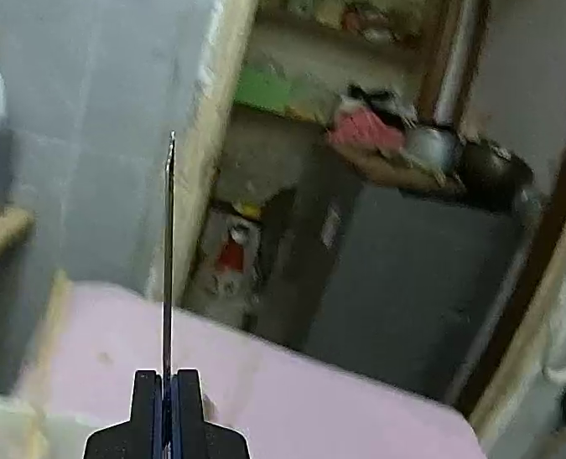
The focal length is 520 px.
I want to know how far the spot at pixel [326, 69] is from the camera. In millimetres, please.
About 2041 millimetres.

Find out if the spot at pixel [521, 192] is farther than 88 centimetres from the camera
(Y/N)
Y

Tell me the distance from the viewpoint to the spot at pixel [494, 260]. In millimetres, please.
Around 1286 millimetres.

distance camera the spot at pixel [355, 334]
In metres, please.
That's 1.286 metres.

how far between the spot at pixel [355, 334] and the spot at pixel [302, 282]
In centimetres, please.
Close to 22.1 centimetres.

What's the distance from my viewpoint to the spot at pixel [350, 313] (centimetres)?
It's 126.3 centimetres away.

